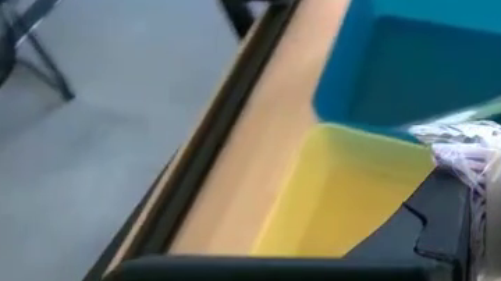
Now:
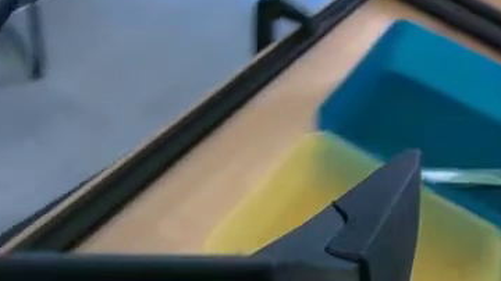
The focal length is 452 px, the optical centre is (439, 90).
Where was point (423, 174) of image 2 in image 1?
[442, 122]
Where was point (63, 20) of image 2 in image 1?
[64, 38]
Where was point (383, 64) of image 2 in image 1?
[369, 14]
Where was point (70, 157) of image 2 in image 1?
[131, 161]
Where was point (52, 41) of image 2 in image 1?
[65, 59]
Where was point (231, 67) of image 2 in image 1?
hidden
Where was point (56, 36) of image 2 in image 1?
[67, 54]
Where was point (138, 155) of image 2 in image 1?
[161, 195]
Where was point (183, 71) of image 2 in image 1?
[194, 50]
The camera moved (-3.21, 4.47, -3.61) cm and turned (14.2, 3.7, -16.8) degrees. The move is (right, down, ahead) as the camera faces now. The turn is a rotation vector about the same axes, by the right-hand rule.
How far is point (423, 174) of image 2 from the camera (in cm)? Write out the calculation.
Match in image 1: (442, 122)
Lens distortion: small
Without the rotation = (442, 122) rotated by (-14.2, -3.7, 16.8) degrees = (386, 233)
Disparity in y = 233 - 174 = 59 px
Pixels from centre = 233 - 90 = 143 px
Depth = (focal length · move down - pixels from centre · move ahead) / disparity = (452 · 4.47 - 143 · (-3.61)) / 59 = (2020.44 - (-516.23)) / 59 = 2536.67 / 59 = 43.0 cm
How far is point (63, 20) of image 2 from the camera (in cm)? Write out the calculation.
Match in image 1: (64, 38)
Lens distortion: too large to triangulate
Depth ≈ 148.5 cm
